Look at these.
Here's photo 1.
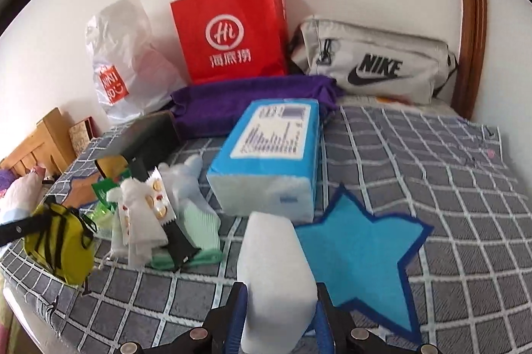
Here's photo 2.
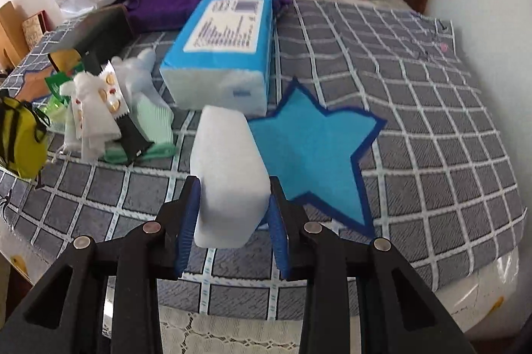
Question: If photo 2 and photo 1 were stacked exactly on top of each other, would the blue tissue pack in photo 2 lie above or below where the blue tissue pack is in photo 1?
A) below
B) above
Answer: B

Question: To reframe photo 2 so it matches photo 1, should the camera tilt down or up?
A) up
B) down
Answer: A

